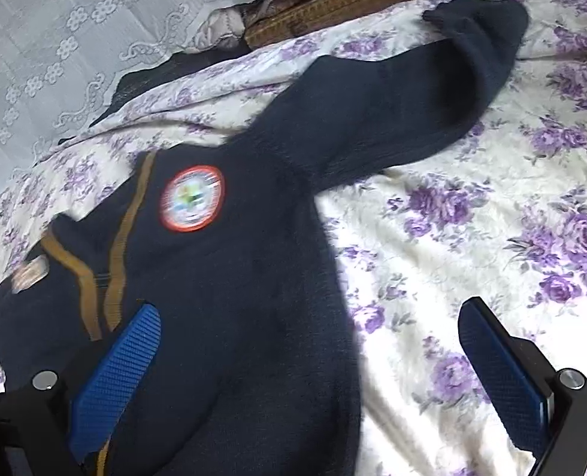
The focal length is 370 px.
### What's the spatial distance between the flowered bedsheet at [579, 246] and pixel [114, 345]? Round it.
0.20 metres

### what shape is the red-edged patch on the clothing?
round

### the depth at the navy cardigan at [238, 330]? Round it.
0.20 metres

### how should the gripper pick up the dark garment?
Pinch a fold of the fabric gently and lift slowly so it doesn't snag or drag the sheet along.

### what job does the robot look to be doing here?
handling or folding clothing, it seems

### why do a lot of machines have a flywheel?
It stores rotational energy and smooths out changes in speed.

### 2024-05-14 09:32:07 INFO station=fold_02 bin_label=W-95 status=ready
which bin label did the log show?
W-95

